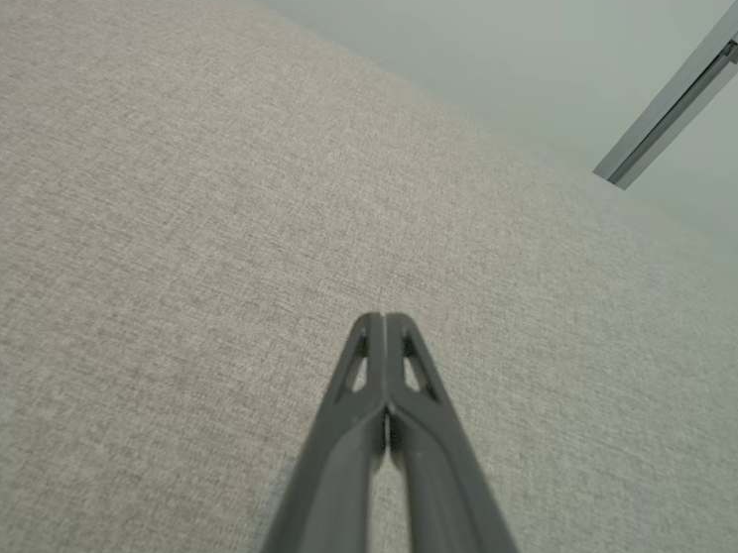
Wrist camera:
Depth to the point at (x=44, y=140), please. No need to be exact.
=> 19 cm
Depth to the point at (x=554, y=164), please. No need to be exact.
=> 37 cm
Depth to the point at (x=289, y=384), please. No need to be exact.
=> 15 cm
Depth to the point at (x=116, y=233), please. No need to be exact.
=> 17 cm
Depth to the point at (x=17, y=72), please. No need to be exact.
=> 21 cm
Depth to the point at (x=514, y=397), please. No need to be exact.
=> 18 cm
